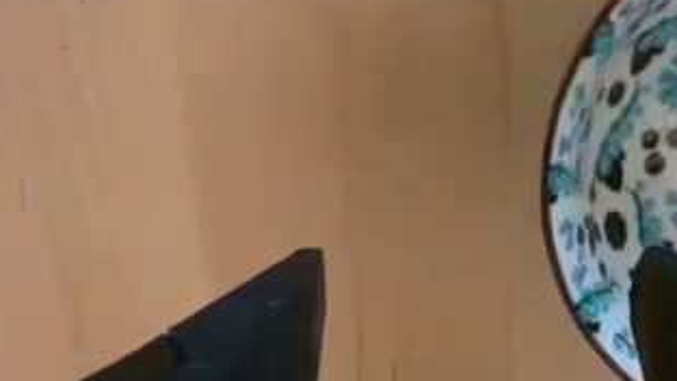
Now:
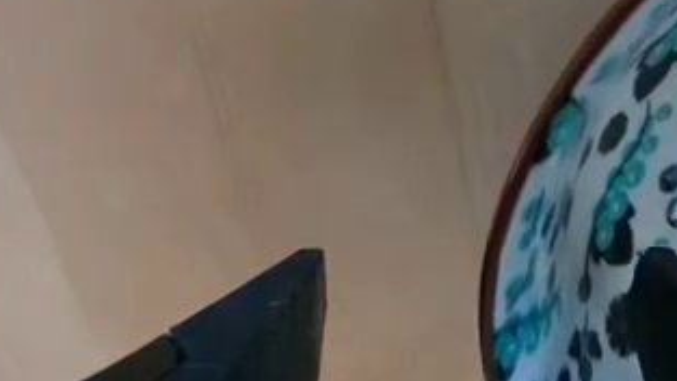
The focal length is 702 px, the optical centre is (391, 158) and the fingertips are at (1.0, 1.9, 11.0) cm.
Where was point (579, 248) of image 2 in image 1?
[590, 170]
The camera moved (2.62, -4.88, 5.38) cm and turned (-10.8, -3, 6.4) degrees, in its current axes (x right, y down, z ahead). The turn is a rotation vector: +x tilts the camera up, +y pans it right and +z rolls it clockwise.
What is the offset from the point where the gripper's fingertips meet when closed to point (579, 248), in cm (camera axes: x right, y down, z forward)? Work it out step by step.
Same point in image 1: (590, 170)
Lens distortion: small
Without the rotation = (590, 170) rotated by (10.8, 3, -6.4) degrees = (627, 10)
Parallax in y = 10 - 248 = -238 px
Pixels from centre = 10 - 158 = -148 px
Depth = (focal length × move down - pixels from centre × move ahead) / parallax = (702 × (-4.88) - (-148) × 5.38) / (-238) = (-3425.76 - (-796.24)) / (-238) = -2629.52 / (-238) = 11.0 cm
Right of the camera = (x - centre x) × depth / focal length = (579 - 391) × 11.0 / 702 = 2.9 cm
Down from the camera = (y - centre y) × depth / focal length = (248 - 158) × 11.0 / 702 = 1.4 cm
Offset = (right, down, depth) - fingertips = (2.9, 1.4, 11.0) - (1.0, 1.9, 11.0) = (1.9, -0.5, 0.0) cm
Between the fingers? yes
